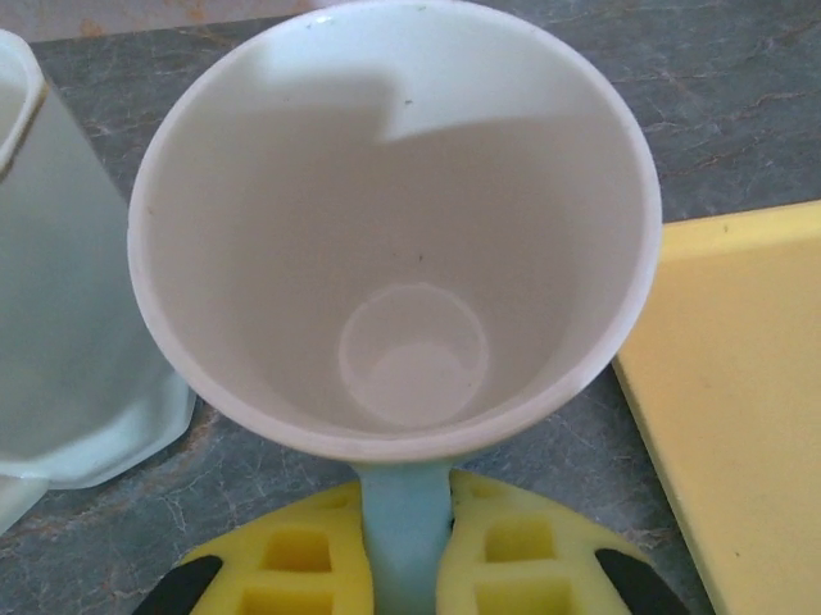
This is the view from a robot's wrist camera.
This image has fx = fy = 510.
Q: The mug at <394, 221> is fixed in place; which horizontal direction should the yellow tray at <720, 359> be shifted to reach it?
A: Left.
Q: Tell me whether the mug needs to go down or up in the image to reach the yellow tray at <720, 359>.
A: Down.
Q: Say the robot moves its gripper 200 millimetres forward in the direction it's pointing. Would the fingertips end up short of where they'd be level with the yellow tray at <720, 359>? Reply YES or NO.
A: NO.
